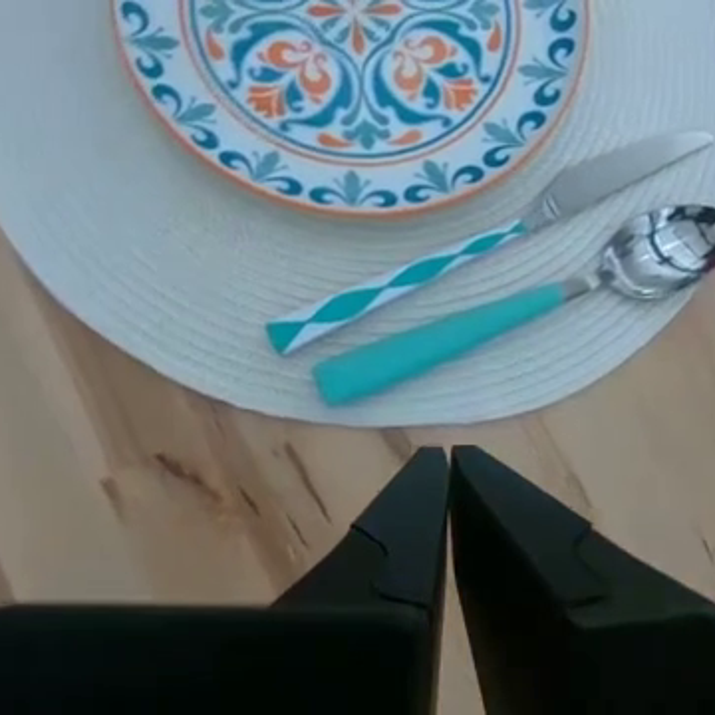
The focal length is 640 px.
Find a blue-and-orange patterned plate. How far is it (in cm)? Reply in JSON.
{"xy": [368, 106], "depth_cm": 27.6}
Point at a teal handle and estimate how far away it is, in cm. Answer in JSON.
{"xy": [360, 374], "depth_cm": 25.2}
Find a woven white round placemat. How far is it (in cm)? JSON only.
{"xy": [173, 259], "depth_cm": 26.1}
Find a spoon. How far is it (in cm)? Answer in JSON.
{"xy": [668, 247], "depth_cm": 27.3}
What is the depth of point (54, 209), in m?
0.259
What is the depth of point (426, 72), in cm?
28.2
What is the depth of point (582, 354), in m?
0.277
